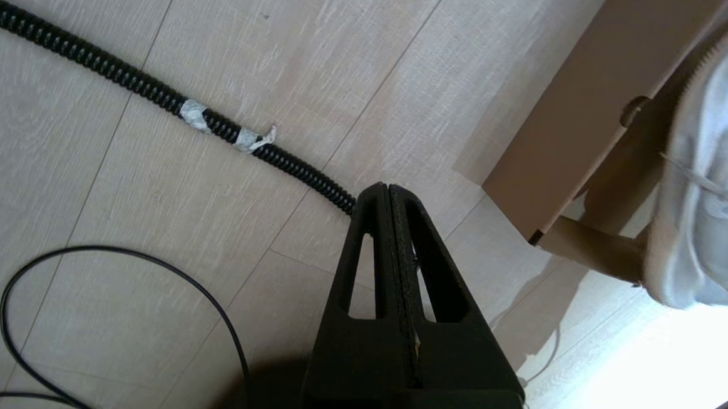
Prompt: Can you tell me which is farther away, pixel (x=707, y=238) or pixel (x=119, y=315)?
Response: pixel (x=119, y=315)

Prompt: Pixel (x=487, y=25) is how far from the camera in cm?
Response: approx. 40.9cm

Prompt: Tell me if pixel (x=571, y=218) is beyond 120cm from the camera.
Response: no

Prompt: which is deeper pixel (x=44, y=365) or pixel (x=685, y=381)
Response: pixel (x=685, y=381)

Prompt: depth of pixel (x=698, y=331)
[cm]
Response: approx. 78.8cm

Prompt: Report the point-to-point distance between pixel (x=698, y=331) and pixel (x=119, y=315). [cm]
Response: approx. 99.5cm

